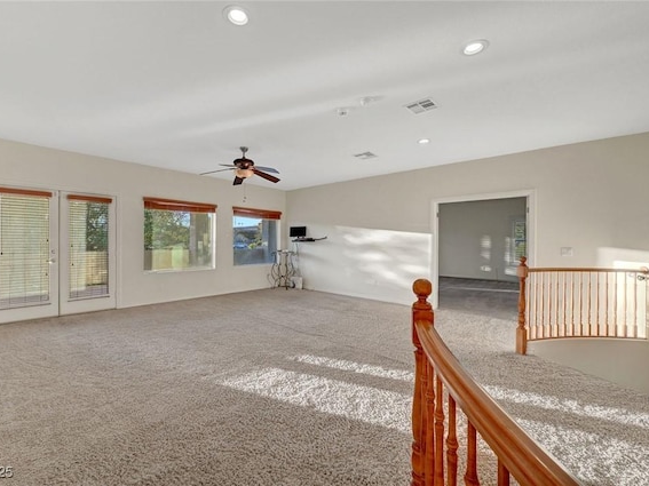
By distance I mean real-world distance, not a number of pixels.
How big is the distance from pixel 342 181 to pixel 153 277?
4509mm

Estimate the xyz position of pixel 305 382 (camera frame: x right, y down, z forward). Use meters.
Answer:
(-0.18, 1.23, 2.66)

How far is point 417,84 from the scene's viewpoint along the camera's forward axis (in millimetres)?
2752

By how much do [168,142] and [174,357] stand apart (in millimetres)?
2997

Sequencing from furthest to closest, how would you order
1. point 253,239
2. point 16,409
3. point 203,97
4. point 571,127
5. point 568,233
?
1. point 253,239
2. point 568,233
3. point 571,127
4. point 203,97
5. point 16,409

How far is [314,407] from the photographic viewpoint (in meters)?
2.28

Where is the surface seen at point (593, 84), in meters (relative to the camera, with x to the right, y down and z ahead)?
(2.40, -1.42, 2.78)

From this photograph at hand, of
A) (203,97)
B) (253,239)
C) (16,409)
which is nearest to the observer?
(16,409)

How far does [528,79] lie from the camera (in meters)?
2.70

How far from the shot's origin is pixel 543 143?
4474mm

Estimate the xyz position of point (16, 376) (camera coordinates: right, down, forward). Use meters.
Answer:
(-2.77, 1.20, 2.62)

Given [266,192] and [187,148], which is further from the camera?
[266,192]

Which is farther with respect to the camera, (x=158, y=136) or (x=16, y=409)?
(x=158, y=136)

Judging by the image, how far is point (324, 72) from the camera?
2.55m

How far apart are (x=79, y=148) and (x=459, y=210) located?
10152 millimetres

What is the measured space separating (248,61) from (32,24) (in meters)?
1.41

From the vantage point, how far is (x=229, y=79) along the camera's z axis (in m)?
2.65

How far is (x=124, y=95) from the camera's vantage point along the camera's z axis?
2910 mm

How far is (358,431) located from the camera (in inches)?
79.0

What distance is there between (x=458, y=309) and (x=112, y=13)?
5.99 m

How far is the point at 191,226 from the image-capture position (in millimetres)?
6370

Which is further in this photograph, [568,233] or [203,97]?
[568,233]

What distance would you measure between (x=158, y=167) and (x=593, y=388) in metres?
6.92
